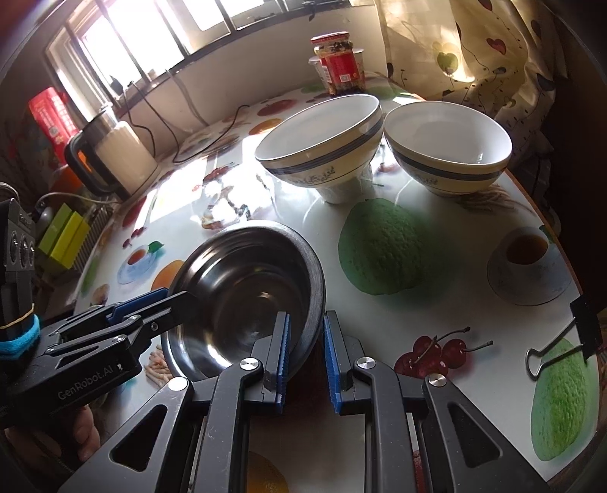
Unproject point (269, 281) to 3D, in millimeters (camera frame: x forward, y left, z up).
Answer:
(174, 25, -19)

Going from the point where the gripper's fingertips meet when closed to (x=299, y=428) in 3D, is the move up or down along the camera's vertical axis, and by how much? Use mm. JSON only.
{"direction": "down", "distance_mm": 71}

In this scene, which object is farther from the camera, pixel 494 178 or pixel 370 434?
pixel 494 178

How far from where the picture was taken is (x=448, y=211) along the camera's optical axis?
0.166 metres

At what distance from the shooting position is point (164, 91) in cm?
44.1

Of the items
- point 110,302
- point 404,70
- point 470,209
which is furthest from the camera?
point 404,70

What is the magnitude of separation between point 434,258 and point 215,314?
0.568 ft

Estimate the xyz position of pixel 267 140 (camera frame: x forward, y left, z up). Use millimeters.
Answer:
(197, 33, 109)

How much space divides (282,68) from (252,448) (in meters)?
0.698

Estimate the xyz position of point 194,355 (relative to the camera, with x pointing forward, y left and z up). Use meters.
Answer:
(0.147, 0.080, -0.072)

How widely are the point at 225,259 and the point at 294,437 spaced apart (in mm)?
140

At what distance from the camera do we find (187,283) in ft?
0.555

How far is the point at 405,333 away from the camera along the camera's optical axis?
5.16 inches

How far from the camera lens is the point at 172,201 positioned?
13.35 inches

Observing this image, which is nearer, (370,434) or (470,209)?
(370,434)

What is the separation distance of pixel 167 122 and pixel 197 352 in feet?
2.218

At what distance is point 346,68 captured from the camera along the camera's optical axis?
282 mm

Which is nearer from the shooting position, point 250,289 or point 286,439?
point 286,439

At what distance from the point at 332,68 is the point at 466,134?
0.845ft

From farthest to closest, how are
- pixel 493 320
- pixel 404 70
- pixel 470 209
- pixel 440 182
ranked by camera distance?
pixel 404 70 > pixel 470 209 > pixel 440 182 > pixel 493 320

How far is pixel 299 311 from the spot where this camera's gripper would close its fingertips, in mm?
24

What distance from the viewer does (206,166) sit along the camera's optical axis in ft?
1.197

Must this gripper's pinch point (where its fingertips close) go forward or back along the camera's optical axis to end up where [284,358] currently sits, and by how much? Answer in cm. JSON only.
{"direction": "back", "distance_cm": 4.3}

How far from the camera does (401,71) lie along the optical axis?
1.193ft

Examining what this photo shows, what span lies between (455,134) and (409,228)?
10.8cm

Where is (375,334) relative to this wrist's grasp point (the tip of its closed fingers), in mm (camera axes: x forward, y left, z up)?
(9, -45, -13)

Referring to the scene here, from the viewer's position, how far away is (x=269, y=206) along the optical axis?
9.42 inches
